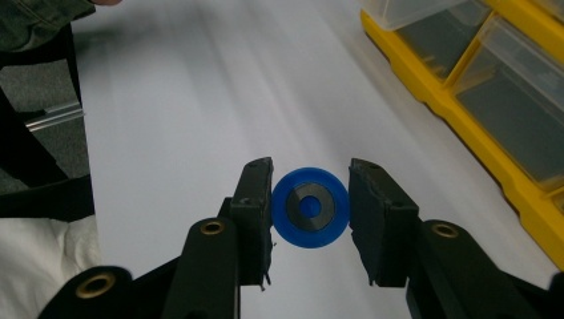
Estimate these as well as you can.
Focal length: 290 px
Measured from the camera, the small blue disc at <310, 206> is 8.8 centimeters away.
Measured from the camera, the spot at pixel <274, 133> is 29.1 centimeters away.
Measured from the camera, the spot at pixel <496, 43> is 20.3 centimeters away.
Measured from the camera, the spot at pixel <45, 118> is 110.6 centimeters away.
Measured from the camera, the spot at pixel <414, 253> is 6.9 centimeters away.
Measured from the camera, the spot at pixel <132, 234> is 24.8 centimeters away.
